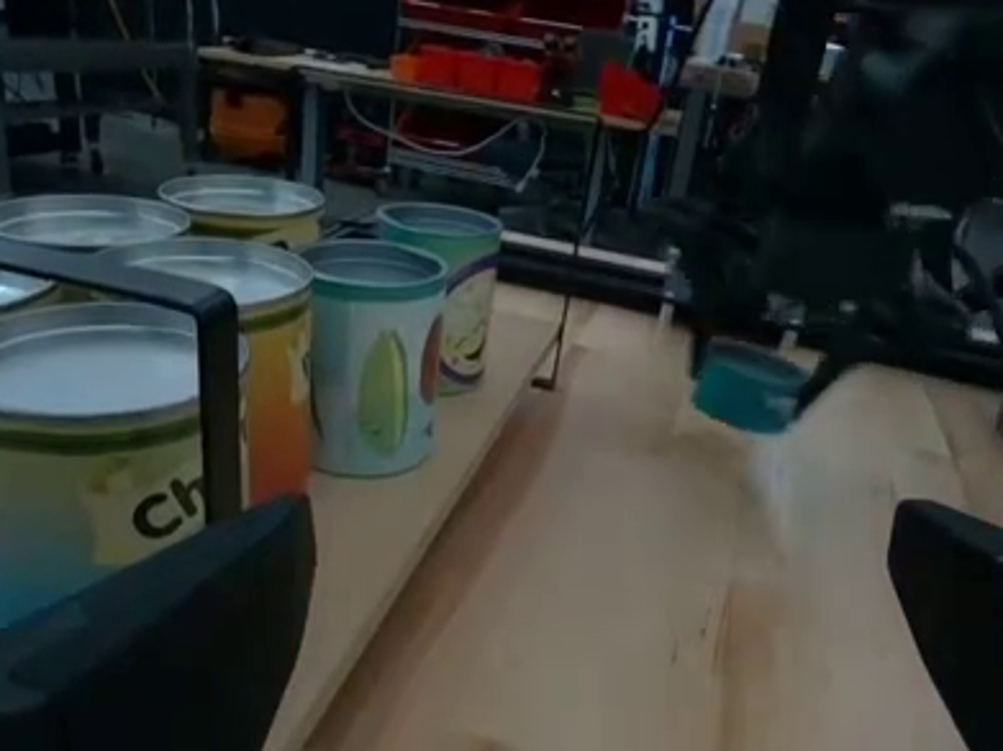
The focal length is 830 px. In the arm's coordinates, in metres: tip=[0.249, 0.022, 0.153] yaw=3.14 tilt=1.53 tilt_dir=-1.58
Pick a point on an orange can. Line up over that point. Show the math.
Orange can: pixel (252, 267)
Spot straight below the gripper: below the picture
Gap right in the picture ≈ -0.103 m
Gap up in the picture ≈ 0.166 m
Picture right, in the arm's axes = (cos(yaw), sin(yaw)) = (cos(3.14), sin(3.14)) = (-1.000, 0.002)
Picture up, in the arm's axes = (-sin(yaw), cos(yaw)) = (-0.002, -1.000)
Move = gap right · picture right + gap up · picture up = -0.103 · (-1.000, 0.002) + 0.166 · (-0.002, -1.000) = (0.103, -0.166) m
Target = tip + move = (0.249, 0.022) + (0.103, -0.166) = (0.352, -0.144) m
Length of the move = √(0.103² + (-0.166)²) = 0.195 m
Lined up to begin with (within 0.02 m)? 0.195 ≥ 0.02, so no
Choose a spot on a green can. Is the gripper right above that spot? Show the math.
Green can: pixel (452, 234)
Spot straight below the gripper: below the picture
Gap right in the picture ≈ -0.052 m
Gap up in the picture ≈ 0.303 m
Picture right, in the arm's axes = (cos(yaw), sin(yaw)) = (cos(3.14), sin(3.14)) = (-1.000, 0.002)
Picture up, in the arm's axes = (-sin(yaw), cos(yaw)) = (-0.002, -1.000)
Move = gap right · picture right + gap up · picture up = -0.052 · (-1.000, 0.002) + 0.303 · (-0.002, -1.000) = (0.051, -0.303) m
Target = tip + move = (0.249, 0.022) + (0.051, -0.303) = (0.300, -0.281) m
Length of the move = √(0.051² + (-0.303)²) = 0.307 m
Lined up (within 0.02 m)? 0.307 ≥ 0.02, so no
